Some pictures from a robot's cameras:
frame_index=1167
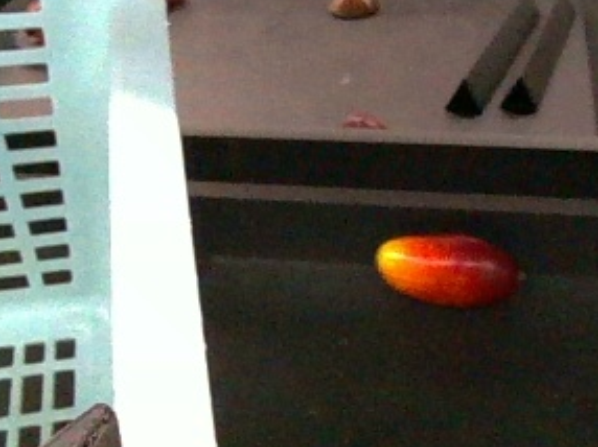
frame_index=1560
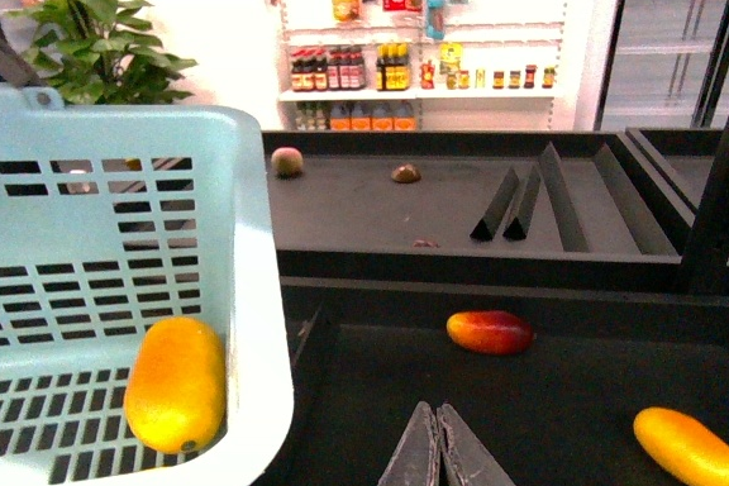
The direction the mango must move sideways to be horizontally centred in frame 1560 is left.
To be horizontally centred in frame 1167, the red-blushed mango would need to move left.
